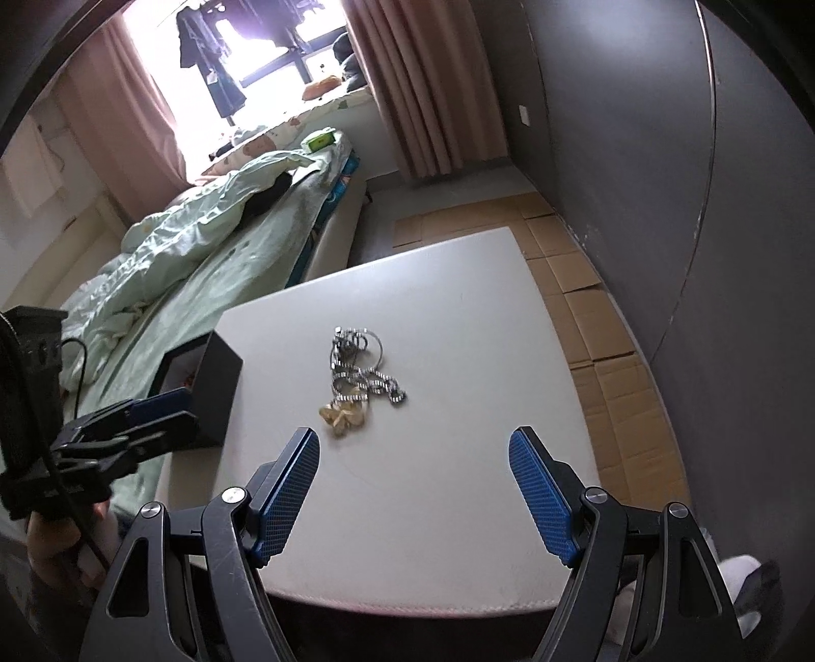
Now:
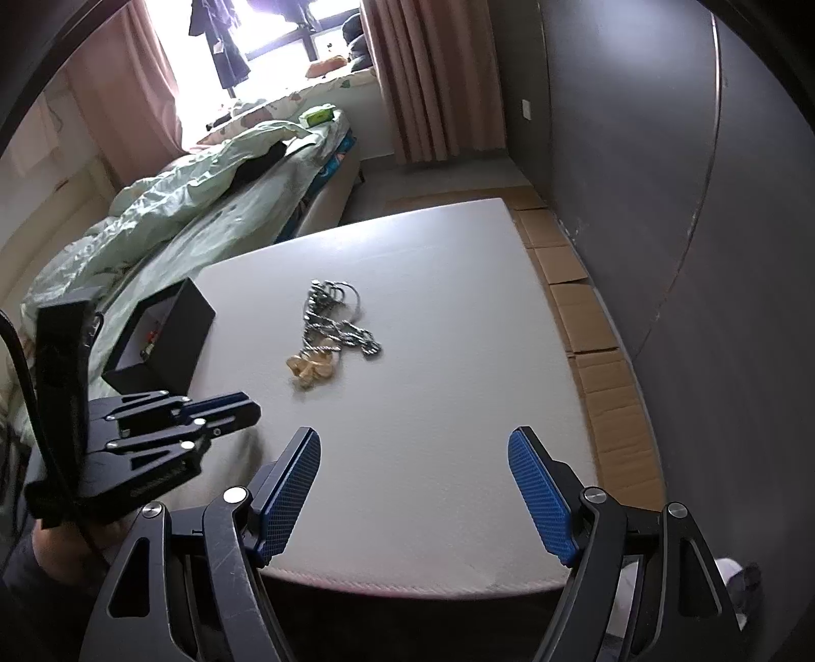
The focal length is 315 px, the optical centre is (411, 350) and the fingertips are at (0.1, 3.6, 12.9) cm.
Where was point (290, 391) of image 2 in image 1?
[325, 439]
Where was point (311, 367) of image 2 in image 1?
[343, 416]
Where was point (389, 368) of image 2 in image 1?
[414, 413]
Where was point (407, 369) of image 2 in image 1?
[431, 411]
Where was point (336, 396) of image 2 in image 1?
[367, 442]
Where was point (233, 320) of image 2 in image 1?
[261, 368]
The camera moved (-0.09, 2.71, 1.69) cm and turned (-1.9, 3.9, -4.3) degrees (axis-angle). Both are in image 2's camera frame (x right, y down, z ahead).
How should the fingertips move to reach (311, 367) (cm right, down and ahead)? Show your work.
Same point in image 1: (343, 416)
Lens distortion: small
Corrected for the turn = (343, 416) rotated by (1.9, -3.9, 4.3) degrees = (316, 400)
Disparity in y = 400 - 367 = 33 px
Pixels from centre = 400 - 350 = 50 px
Depth = (focal length * move down - pixels from centre * move ahead) / disparity = (315 * 2.71 - 50 * 1.69) / 33 = (853.65 - 84.5) / 33 = 769.15 / 33 = 23.3 cm
Right of the camera ~ -7.7 cm
Down from the camera ~ 1.3 cm
From the fingertips = (right, down, depth) - fingertips = (-7.7, 1.3, 23.3) - (0.1, 3.6, 12.9) = (-7.8, -2.3, 10.4) cm
Is that point where the fingertips would close? no
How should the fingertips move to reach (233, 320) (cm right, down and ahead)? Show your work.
Same point in image 1: (261, 368)
Lens distortion: too large to triangulate
Depth by eye ~ 29.2 cm
Right of the camera ~ -18.8 cm
Down from the camera ~ -3.1 cm
From the fingertips = (right, down, depth) - fingertips = (-18.8, -3.1, 29.2) - (0.1, 3.6, 12.9) = (-18.9, -6.7, 16.3) cm
Is that point where the fingertips would close? no
